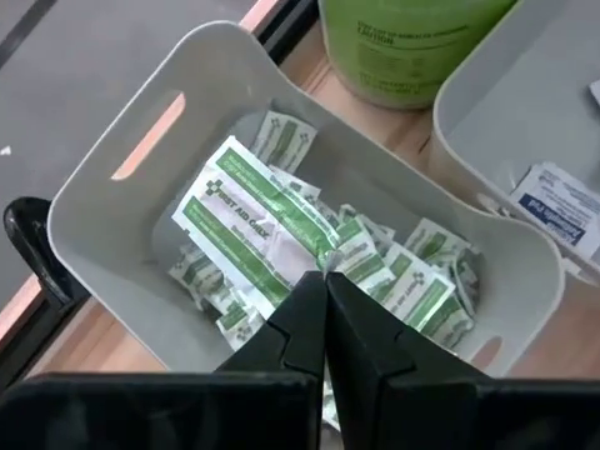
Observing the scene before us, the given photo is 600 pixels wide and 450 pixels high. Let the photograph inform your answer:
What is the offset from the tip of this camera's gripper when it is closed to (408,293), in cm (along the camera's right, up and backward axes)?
(4.4, -1.2, -8.2)

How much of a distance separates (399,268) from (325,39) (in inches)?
5.57

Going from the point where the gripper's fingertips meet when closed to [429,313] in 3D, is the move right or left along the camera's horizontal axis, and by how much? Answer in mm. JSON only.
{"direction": "right", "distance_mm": 53}

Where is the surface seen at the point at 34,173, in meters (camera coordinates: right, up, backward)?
(-0.881, 0.172, -1.310)

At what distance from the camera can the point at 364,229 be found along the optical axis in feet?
0.635

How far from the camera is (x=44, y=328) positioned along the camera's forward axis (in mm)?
253

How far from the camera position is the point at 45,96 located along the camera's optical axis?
134.3 cm

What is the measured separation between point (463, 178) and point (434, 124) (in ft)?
0.086

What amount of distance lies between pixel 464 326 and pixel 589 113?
14.2 cm

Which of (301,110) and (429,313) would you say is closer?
(429,313)

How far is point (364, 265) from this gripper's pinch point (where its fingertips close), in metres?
0.082

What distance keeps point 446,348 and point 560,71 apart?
17.1 cm

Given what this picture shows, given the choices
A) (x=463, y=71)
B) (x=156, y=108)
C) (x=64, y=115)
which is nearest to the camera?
(x=463, y=71)

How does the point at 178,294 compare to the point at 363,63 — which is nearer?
the point at 363,63

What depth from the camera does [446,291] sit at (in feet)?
0.624

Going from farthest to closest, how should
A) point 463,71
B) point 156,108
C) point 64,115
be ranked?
point 64,115 > point 156,108 > point 463,71

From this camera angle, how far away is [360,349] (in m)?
0.071

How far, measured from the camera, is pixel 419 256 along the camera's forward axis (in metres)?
0.202

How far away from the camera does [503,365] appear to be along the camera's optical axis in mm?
150

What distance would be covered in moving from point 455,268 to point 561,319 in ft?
0.237

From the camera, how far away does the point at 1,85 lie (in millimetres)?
1377

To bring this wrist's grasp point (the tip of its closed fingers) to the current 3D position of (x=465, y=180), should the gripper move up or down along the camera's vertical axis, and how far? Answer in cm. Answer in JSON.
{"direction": "up", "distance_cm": 3.9}

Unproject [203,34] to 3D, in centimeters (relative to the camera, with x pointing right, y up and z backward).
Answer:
(-4.5, 8.9, -18.8)

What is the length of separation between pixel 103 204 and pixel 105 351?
108mm

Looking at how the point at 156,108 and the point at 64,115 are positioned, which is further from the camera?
the point at 64,115

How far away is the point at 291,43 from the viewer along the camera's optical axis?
26.3 cm

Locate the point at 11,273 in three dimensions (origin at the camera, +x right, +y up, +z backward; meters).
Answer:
(-0.946, -0.158, -1.291)
